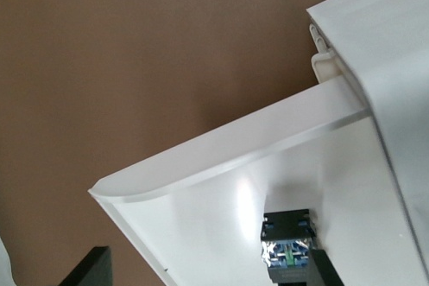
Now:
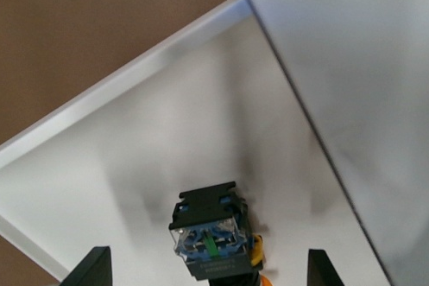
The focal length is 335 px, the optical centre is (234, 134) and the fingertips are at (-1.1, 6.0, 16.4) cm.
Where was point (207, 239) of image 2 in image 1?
[287, 252]
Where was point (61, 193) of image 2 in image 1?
[174, 205]
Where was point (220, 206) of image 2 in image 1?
[299, 228]
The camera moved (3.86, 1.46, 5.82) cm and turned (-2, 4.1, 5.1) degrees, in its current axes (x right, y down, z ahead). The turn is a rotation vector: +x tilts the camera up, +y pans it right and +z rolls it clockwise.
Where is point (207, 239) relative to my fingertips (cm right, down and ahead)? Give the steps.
Same point in image 1: (287, 252)
Lens distortion: small
Without the rotation = (287, 252) rotated by (2, -4.1, -5.1) degrees = (272, 234)
Parallax in x = 272 - 207 = 65 px
Pixels from centre = 272 - 234 = 38 px
Depth = (focal length × move right - pixels from centre × move ahead) / parallax = (335 × 3.86 - 38 × 5.82) / 65 = (1293.1 - 221.16) / 65 = 1071.94 / 65 = 16.5 cm
Right of the camera = (x - centre x) × depth / focal length = (207 - 234) × 16.5 / 335 = -1.3 cm
Down from the camera = (y - centre y) × depth / focal length = (239 - 134) × 16.5 / 335 = 5.2 cm
From the fingertips = (right, down, depth) - fingertips = (-1.3, 5.2, 16.5) - (-1.1, 6.0, 16.4) = (-0.2, -0.8, 0.1) cm
If I closed now, would that point be between the fingertips? yes
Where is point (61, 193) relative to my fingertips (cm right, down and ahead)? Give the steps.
Same point in image 1: (174, 205)
Lens distortion: small
Without the rotation = (174, 205) rotated by (2, -4.1, -5.1) degrees = (156, 200)
Parallax in x = 156 - 61 = 95 px
Pixels from centre = 156 - 234 = -78 px
Depth = (focal length × move right - pixels from centre × move ahead) / parallax = (335 × 3.86 - (-78) × 5.82) / 95 = (1293.1 - (-453.96)) / 95 = 1747.06 / 95 = 18.4 cm
Right of the camera = (x - centre x) × depth / focal length = (61 - 234) × 18.4 / 335 = -9.5 cm
Down from the camera = (y - centre y) × depth / focal length = (193 - 134) × 18.4 / 335 = 3.2 cm
From the fingertips = (right, down, depth) - fingertips = (-9.5, 3.2, 18.4) - (-1.1, 6.0, 16.4) = (-8.4, -2.8, 2.0) cm
If I closed now, would that point be between the fingertips? no
